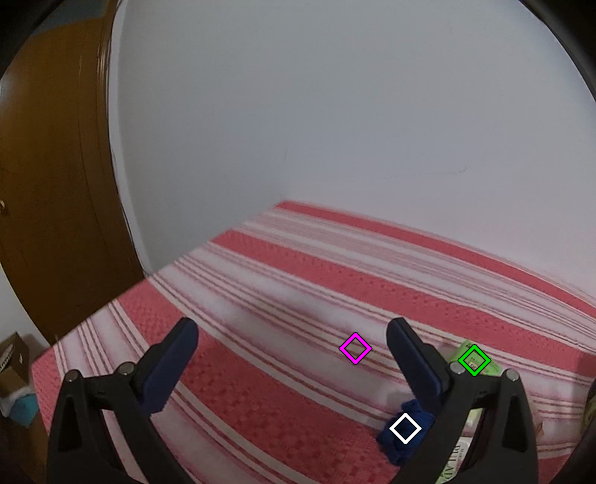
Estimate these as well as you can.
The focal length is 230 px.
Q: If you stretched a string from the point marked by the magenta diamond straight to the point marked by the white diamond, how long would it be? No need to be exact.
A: The distance from the point marked by the magenta diamond to the point marked by the white diamond is 0.09 m.
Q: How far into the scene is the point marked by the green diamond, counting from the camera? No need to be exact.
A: In camera coordinates, the point marked by the green diamond has a depth of 0.14 m.
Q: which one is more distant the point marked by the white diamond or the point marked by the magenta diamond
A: Between the point marked by the white diamond and the point marked by the magenta diamond, the more distant from the lens is the point marked by the magenta diamond.
